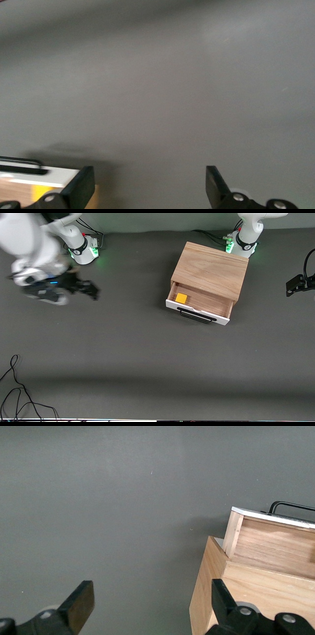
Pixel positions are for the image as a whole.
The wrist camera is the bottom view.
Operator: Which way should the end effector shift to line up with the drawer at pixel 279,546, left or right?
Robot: Right
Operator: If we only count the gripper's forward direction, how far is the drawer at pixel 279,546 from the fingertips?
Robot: Around 31.5 cm
